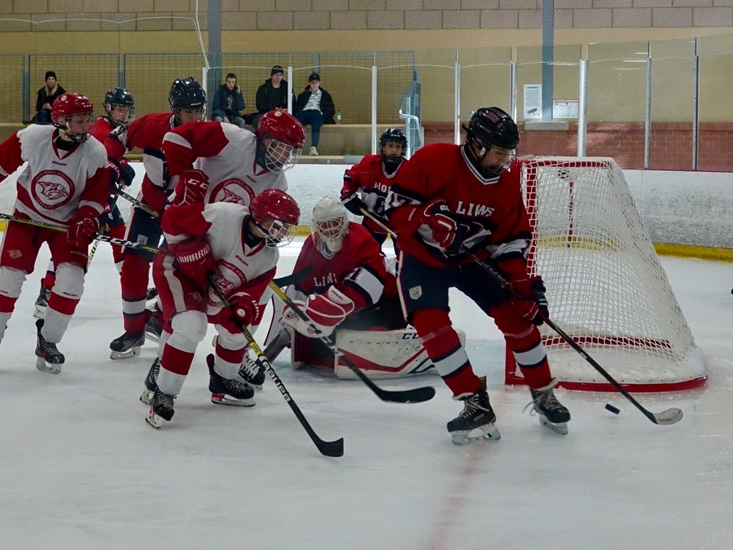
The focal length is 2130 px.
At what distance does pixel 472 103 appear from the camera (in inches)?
745

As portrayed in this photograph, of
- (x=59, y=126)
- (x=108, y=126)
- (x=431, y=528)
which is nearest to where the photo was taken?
(x=431, y=528)

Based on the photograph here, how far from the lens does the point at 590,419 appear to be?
6.74m

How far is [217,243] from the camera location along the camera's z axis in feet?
21.3

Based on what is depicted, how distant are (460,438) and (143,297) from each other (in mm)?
2778

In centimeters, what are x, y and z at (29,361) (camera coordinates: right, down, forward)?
(-133, 34, 841)

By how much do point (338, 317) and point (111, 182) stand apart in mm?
1205

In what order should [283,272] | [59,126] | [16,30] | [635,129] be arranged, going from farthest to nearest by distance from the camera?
[16,30], [635,129], [283,272], [59,126]

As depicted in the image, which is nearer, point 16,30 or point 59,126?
point 59,126

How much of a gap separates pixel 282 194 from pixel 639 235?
2.43 metres

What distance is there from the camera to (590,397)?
24.0 feet

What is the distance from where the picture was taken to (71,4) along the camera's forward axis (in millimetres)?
23511

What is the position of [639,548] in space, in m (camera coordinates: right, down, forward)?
(0.58, 0.58, 4.49)

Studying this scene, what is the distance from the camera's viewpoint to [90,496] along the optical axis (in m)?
5.11

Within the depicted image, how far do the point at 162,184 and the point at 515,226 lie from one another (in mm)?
2714

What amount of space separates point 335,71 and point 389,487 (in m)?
14.5

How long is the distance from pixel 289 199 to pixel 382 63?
1341 cm

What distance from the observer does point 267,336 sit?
27.1 feet

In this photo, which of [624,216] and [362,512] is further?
[624,216]

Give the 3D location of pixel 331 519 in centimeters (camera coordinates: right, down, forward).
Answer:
(-8, 55, 482)

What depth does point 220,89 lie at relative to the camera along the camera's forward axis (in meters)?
19.9

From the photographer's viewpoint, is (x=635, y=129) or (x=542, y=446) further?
(x=635, y=129)

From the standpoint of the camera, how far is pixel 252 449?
600 cm
